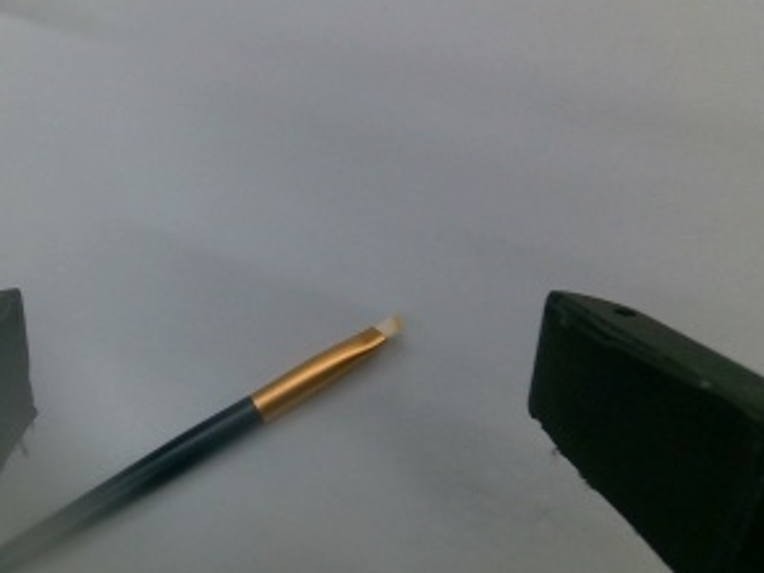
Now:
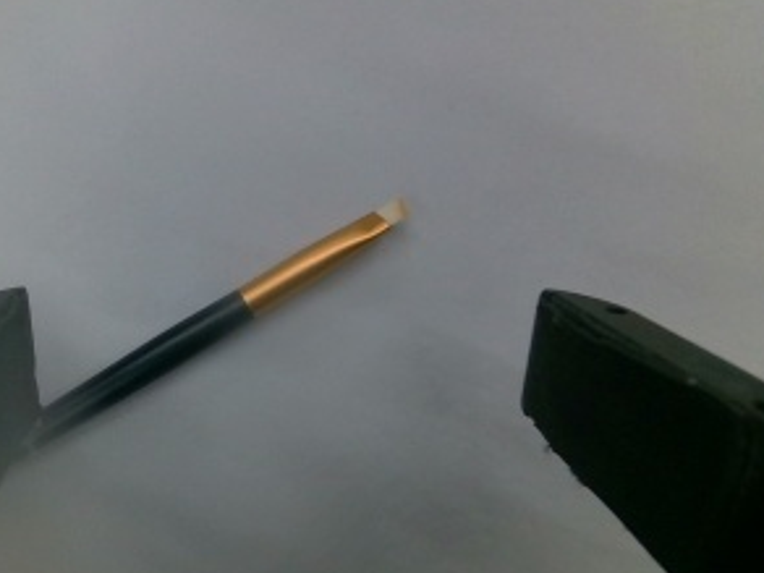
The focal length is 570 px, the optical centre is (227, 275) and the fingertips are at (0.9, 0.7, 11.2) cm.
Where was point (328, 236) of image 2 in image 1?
[331, 349]
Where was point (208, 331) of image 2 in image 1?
[219, 434]
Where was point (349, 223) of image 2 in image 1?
[349, 337]
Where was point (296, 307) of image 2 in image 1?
[304, 414]
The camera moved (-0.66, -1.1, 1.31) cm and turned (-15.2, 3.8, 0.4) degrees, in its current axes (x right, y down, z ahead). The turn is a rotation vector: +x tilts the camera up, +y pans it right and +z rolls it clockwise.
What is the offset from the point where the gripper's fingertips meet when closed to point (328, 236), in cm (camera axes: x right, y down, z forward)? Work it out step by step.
Same point in image 1: (331, 349)
Lens distortion: small
With the camera's turn undone = (331, 349) rotated by (15.2, -3.8, -0.4) degrees = (292, 196)
Disparity in y = 196 − 236 = -40 px
Pixels from centre = 196 − 275 = -79 px
Depth = (focal length × move down − pixels from centre × move ahead) / disparity = (570 × (-1.1) − (-79) × 1.31) / (-40) = (-627 − (-103.49)) / (-40) = -523.51 / (-40) = 13.1 cm
Right of the camera = (x − centre x) × depth / focal length = (328 − 227) × 13.1 / 570 = 2.3 cm
Down from the camera = (y − centre y) × depth / focal length = (236 − 275) × 13.1 / 570 = -0.9 cm
Offset = (right, down, depth) − fingertips = (2.3, -0.9, 13.1) − (0.9, 0.7, 11.2) = (1.4, -1.6, 1.9) cm
Between the fingers? no
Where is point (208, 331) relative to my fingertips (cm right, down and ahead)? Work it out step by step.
Same point in image 1: (219, 434)
Lens distortion: small
With the camera's turn undone = (219, 434) rotated by (15.2, -3.8, -0.4) degrees = (182, 279)
Disparity in y = 279 − 331 = -52 px
Pixels from centre = 279 − 275 = 4 px
Depth = (focal length × move down − pixels from centre × move ahead) / disparity = (570 × (-1.1) − 4 × 1.31) / (-52) = (-627 − 5.24) / (-52) = -632.24 / (-52) = 12.2 cm
Right of the camera = (x − centre x) × depth / focal length = (208 − 227) × 12.2 / 570 = -0.4 cm
Down from the camera = (y − centre y) × depth / focal length = (331 − 275) × 12.2 / 570 = 1.2 cm
Offset = (right, down, depth) − fingertips = (-0.4, 1.2, 12.2) − (0.9, 0.7, 11.2) = (-1.3, 0.5, 1.0) cm
Between the fingers? maybe
